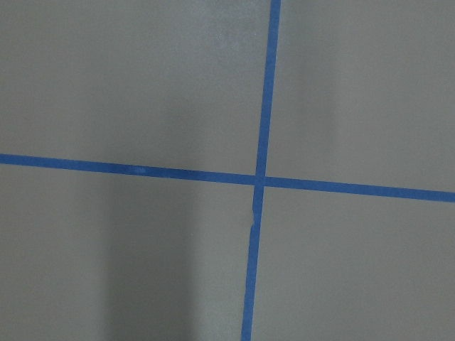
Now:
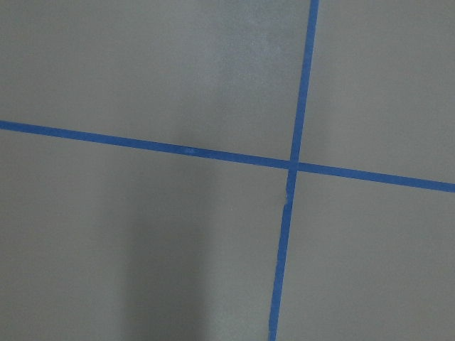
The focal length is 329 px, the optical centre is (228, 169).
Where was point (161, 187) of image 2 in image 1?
[111, 213]
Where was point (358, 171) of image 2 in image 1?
[333, 183]
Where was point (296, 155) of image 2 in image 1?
[262, 169]
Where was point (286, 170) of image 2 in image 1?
[252, 186]
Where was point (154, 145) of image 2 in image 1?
[100, 166]
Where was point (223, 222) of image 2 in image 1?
[184, 248]
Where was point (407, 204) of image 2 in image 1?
[389, 216]
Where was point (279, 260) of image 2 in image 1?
[247, 286]
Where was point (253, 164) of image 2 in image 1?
[214, 181]
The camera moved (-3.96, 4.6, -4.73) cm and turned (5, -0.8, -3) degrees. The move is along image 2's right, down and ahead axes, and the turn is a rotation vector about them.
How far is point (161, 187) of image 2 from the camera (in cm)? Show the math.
In image 1: (111, 213)
Lens distortion: small
Corrected for the turn = (111, 213) rotated by (-5, 0.8, 3) degrees = (112, 236)
Parallax in x = 112 − 161 = -49 px
Pixels from centre = 112 − 228 = -116 px
Depth = (focal length × move right − pixels from centre × move ahead) / parallax = (329 × (-3.96) − (-116) × (-4.73)) / (-49) = (-1302.84 − 548.68) / (-49) = -1851.52 / (-49) = 37.8 cm
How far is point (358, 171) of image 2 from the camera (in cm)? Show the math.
In image 1: (333, 183)
Lens distortion: small
Corrected for the turn = (333, 183) rotated by (-5, 0.8, 3) degrees = (337, 218)
Parallax in y = 218 − 171 = 47 px
Pixels from centre = 218 − 169 = 49 px
Depth = (focal length × move down − pixels from centre × move ahead) / parallax = (329 × 4.6 − 49 × (-4.73)) / 47 = (1513.4 − (-231.77)) / 47 = 1745.17 / 47 = 37.1 cm
